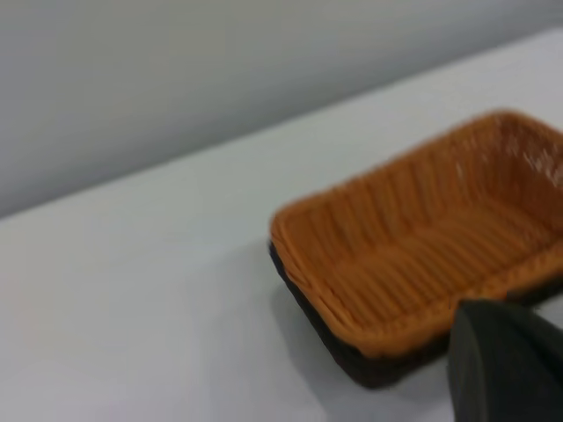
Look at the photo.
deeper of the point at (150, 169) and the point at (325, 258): the point at (150, 169)
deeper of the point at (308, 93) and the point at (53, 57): the point at (308, 93)
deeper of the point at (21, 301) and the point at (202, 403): the point at (21, 301)
